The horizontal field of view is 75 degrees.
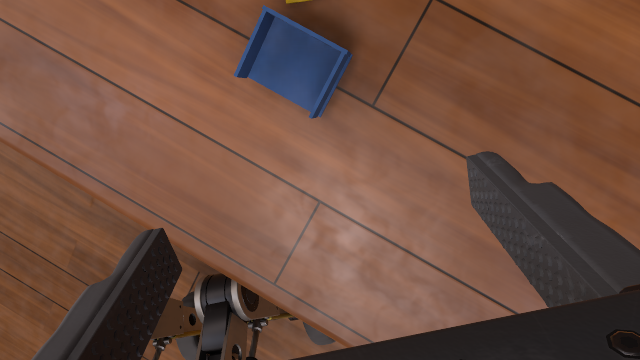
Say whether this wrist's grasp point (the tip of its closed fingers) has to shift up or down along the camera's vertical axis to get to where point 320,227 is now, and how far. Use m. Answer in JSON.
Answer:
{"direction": "down", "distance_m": 0.032}

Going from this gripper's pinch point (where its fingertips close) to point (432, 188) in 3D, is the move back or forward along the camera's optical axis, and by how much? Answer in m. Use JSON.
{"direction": "forward", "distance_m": 0.217}

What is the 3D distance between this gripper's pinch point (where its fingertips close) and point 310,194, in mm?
239

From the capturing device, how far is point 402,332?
0.402 metres

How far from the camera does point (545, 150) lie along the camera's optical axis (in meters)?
0.346

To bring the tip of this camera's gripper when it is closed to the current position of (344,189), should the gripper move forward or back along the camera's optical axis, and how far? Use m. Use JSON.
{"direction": "forward", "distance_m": 0.232}

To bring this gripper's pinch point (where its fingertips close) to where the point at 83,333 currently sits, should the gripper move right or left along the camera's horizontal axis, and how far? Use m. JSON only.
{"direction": "left", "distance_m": 0.059}

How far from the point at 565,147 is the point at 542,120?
0.030 m

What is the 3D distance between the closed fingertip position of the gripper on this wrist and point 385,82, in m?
0.236

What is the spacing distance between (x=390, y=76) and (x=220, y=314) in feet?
1.806

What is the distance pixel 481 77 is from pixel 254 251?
263 millimetres

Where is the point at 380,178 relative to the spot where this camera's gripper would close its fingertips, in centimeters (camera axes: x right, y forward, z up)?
(5.6, 22.4, 1.4)

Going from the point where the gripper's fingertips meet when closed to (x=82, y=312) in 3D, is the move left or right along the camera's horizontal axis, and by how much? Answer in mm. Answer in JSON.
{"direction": "left", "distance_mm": 63}

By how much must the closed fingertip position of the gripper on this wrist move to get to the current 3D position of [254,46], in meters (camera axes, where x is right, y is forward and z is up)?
(-0.053, 0.190, 0.123)

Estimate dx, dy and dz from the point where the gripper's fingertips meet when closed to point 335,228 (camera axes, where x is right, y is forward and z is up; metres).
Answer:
(0.016, 0.241, -0.033)

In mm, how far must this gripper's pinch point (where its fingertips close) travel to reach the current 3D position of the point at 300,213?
246

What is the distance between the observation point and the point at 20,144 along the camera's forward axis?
0.439m

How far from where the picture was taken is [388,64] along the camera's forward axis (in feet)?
1.167

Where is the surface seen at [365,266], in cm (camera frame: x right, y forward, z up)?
(4.3, 39.5, -8.2)

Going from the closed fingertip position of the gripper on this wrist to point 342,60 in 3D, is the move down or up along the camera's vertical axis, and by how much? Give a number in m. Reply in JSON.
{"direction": "up", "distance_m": 0.107}
